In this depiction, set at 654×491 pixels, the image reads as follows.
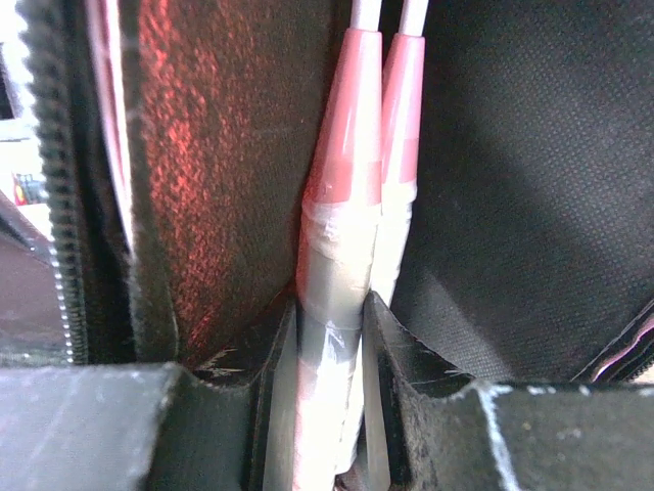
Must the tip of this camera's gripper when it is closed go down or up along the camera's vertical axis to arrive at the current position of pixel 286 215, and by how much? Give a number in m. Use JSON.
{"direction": "up", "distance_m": 0.029}

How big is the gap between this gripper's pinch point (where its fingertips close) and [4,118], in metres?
0.23

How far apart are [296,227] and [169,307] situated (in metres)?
0.07

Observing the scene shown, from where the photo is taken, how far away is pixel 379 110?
112 millimetres

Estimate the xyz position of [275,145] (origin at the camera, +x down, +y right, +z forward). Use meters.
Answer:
(-0.026, -0.015, 0.099)

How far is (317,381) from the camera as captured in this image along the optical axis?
149 mm

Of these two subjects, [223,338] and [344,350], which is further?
[344,350]

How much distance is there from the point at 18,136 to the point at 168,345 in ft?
0.79

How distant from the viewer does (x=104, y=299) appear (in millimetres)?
62

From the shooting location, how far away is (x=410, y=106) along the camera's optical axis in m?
0.12

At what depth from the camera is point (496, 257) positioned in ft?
0.44

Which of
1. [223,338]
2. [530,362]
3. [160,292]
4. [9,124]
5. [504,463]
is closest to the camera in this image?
[504,463]

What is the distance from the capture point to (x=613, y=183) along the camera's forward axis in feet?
0.33

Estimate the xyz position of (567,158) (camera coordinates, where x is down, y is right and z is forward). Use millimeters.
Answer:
(-25, 63, 108)

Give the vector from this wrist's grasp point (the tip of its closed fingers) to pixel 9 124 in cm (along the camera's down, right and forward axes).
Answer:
(-9.3, -19.0, 8.4)

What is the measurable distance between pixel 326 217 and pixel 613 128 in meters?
0.08

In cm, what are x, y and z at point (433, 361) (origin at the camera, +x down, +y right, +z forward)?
(2.3, 2.0, 8.3)

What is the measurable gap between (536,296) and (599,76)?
0.06 m

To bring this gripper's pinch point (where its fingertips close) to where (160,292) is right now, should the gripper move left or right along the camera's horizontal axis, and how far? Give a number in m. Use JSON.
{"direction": "left", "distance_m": 0.028}

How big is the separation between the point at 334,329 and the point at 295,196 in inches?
1.93

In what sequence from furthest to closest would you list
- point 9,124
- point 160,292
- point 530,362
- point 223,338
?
point 9,124
point 530,362
point 223,338
point 160,292

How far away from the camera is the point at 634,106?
0.09 meters

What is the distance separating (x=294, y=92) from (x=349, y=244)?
48mm

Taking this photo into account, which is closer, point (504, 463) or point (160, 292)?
point (504, 463)

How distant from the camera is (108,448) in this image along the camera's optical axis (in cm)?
3.0

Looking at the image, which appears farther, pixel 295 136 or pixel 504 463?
pixel 295 136

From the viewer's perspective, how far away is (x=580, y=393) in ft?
0.11
